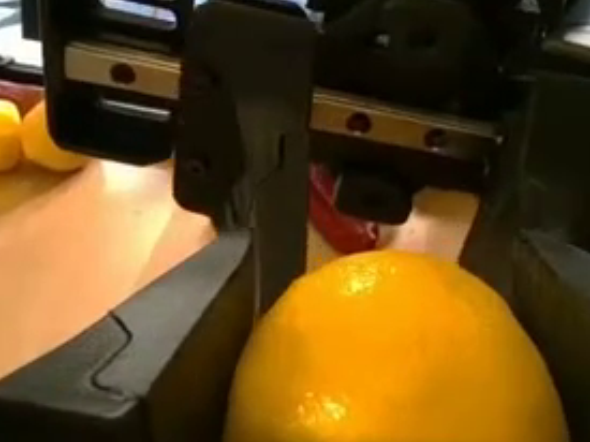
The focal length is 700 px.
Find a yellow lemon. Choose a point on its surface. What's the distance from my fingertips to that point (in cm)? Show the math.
Where the fingertips would meet: at (392, 261), depth ~ 11.0 cm
Yellow lemon: at (395, 419), depth ~ 7.2 cm
Ahead = object depth - fingertip depth = 7.2 - 11.0 = -3.8 cm
Right of the fingertips ~ -0.3 cm
Down from the fingertips ~ 1.0 cm
Distance = sqrt(ahead**2 + right**2 + down**2) = sqrt((-3.8)**2 + (-0.3)**2 + 1.0**2) = 3.9 cm
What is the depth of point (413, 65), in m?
0.17
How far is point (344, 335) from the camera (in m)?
0.08
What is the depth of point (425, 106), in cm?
17.7
